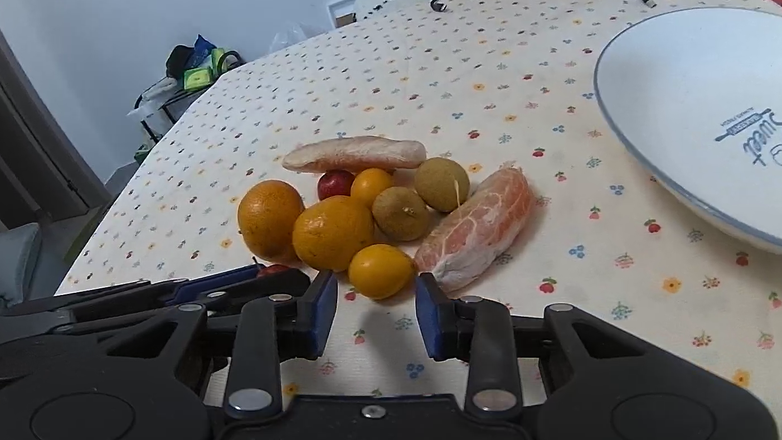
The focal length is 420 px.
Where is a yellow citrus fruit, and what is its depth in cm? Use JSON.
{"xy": [335, 229], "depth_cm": 18.9}
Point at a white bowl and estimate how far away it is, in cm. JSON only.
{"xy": [703, 93], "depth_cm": 18.5}
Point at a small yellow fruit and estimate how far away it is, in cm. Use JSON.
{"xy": [372, 181], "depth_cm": 21.7}
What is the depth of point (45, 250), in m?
1.206
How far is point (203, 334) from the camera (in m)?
0.082
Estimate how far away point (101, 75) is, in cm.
202.8
